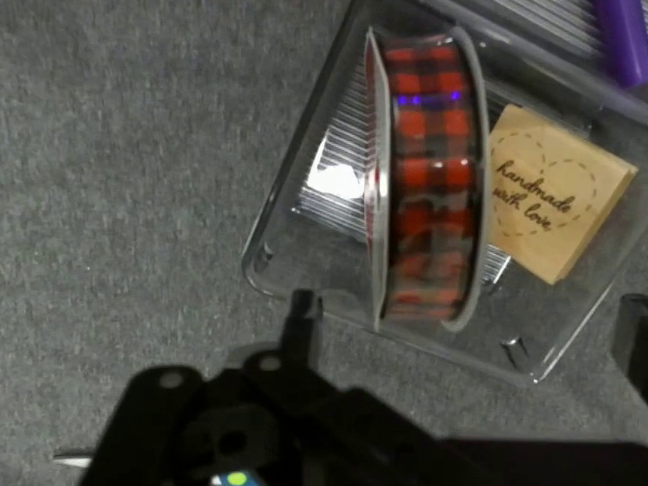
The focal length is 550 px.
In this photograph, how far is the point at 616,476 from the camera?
3.28 inches

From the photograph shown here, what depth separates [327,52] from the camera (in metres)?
0.222

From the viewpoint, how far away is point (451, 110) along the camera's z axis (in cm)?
12.9

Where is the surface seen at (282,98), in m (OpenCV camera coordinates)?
(-0.017, -0.060, 0.231)

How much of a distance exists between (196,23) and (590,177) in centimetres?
15.8

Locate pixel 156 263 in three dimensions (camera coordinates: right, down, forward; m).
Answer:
(-0.077, 0.010, 0.264)

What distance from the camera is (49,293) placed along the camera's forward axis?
0.271 meters

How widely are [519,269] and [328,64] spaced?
0.117 m

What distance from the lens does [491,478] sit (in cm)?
7.4

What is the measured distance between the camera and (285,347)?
0.124 m

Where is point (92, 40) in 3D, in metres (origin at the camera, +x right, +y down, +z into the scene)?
(-0.089, -0.079, 0.224)

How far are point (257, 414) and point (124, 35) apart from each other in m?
0.172

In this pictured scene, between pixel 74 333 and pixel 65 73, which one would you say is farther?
pixel 74 333

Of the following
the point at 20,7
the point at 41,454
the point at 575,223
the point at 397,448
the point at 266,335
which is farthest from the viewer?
the point at 41,454

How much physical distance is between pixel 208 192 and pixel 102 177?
0.044 m

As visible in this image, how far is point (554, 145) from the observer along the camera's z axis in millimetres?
185

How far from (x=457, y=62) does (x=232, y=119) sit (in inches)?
4.82

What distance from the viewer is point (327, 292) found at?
25.0 cm

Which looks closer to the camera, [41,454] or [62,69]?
[62,69]

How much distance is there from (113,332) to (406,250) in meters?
0.193

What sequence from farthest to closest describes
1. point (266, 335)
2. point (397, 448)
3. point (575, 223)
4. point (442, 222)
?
1. point (266, 335)
2. point (575, 223)
3. point (442, 222)
4. point (397, 448)

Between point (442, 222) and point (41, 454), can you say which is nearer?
point (442, 222)

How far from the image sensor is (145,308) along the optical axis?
27.4cm
